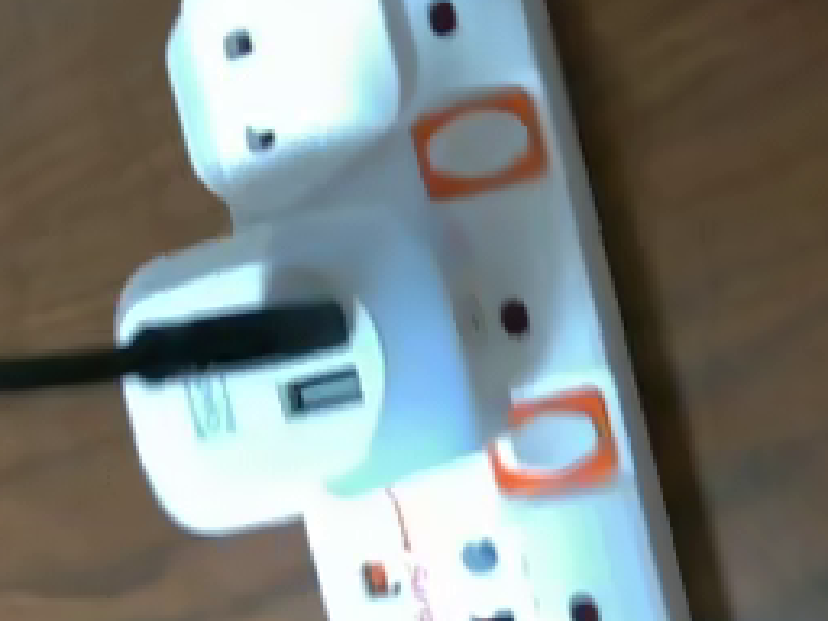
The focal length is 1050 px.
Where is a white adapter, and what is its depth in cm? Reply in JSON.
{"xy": [253, 399], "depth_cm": 17.5}
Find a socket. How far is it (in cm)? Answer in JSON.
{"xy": [532, 515], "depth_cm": 19.1}
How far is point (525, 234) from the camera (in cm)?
18.5
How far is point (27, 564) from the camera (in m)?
0.287
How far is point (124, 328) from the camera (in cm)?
18.6
